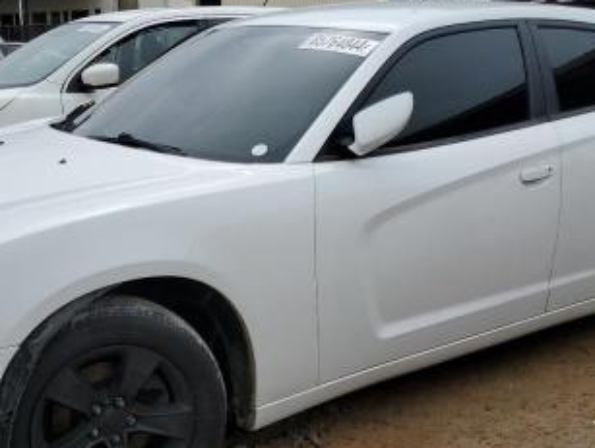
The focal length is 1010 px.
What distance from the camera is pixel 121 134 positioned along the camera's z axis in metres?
3.95

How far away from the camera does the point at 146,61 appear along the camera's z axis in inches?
305

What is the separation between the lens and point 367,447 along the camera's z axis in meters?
3.73

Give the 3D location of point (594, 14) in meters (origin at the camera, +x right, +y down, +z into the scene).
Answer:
(1.38, -0.97, 4.75)

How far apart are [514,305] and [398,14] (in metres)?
1.27

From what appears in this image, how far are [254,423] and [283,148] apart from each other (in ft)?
3.13

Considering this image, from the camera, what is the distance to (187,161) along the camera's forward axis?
349 cm

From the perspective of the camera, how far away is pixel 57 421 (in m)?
2.97

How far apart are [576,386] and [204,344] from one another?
1.88 metres

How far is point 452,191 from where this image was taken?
148 inches

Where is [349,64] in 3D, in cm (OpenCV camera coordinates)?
(19, -59, 377)

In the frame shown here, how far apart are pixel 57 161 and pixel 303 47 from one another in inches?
42.8

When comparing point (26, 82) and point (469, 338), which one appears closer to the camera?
point (469, 338)

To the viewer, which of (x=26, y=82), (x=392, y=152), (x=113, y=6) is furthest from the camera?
(x=113, y=6)

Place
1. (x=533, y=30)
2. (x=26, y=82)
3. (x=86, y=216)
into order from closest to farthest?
1. (x=86, y=216)
2. (x=533, y=30)
3. (x=26, y=82)

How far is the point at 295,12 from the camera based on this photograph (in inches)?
177

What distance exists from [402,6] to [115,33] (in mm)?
3867

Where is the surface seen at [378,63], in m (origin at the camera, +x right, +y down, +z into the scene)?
(0.30, -0.60, 3.76)

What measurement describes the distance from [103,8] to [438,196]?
3305 centimetres

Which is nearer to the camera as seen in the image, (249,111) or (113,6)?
(249,111)

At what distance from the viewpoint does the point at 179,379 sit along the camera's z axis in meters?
3.11

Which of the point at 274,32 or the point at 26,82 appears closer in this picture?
the point at 274,32

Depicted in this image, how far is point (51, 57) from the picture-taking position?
7915 millimetres
